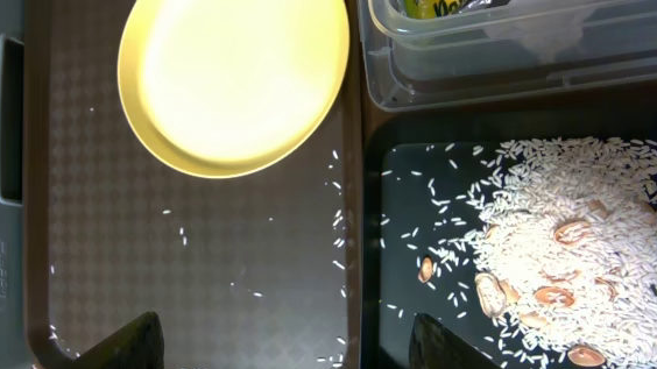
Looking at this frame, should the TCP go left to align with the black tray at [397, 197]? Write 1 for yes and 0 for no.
0
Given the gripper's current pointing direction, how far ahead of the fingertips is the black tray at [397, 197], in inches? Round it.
Approximately 7 inches.
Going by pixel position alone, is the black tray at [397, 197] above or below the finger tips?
Above.
